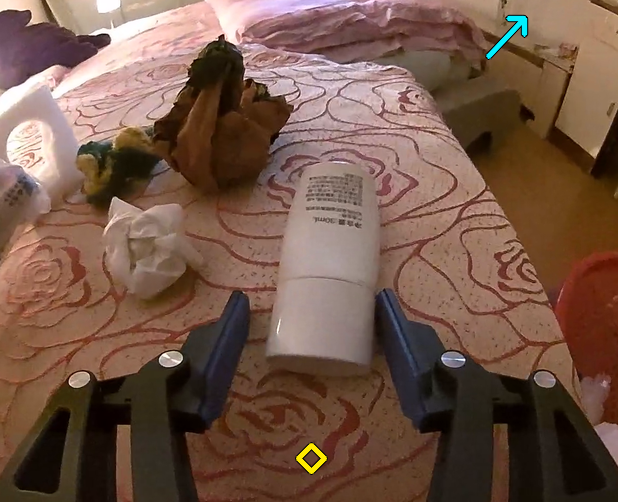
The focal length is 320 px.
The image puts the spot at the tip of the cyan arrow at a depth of 1.22 meters.
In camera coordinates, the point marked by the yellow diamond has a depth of 0.09 meters.
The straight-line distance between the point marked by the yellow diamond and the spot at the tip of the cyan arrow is 2.24 meters.
